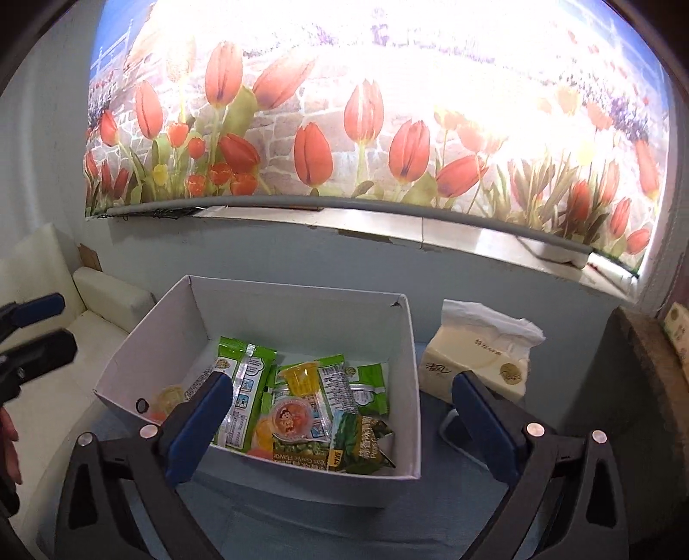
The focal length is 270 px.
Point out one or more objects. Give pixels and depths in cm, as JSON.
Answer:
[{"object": "tissue pack", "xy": [478, 358], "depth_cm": 27.1}]

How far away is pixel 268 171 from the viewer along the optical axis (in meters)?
0.39

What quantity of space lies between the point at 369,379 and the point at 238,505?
221mm

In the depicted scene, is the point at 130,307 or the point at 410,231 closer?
the point at 410,231

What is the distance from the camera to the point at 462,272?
41.1cm

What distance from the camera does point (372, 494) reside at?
0.532ft

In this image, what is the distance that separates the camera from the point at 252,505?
196 mm

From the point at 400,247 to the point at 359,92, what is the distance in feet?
0.84

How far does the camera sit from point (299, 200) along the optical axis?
401mm

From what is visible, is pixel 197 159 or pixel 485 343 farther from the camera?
pixel 197 159

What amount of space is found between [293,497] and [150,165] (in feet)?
2.06

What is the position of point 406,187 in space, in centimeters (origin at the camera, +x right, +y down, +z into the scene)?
(10.2, -16.7, 36.7)

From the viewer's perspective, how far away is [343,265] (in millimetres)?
467

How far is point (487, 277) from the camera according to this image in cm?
40.1

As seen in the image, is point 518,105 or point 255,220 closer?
point 518,105

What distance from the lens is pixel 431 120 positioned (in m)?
0.30

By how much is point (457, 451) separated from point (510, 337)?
147mm

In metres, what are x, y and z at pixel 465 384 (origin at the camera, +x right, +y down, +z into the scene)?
(0.050, 0.034, 0.093)
